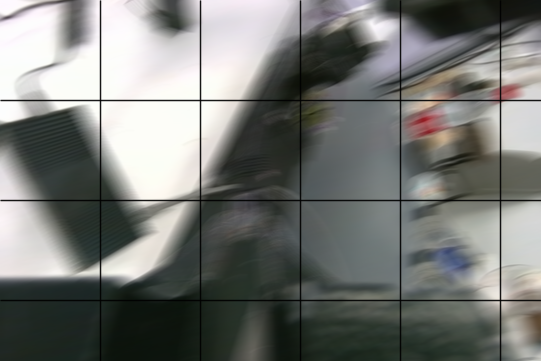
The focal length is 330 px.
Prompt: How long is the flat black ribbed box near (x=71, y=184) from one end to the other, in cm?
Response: ~13.8 centimetres

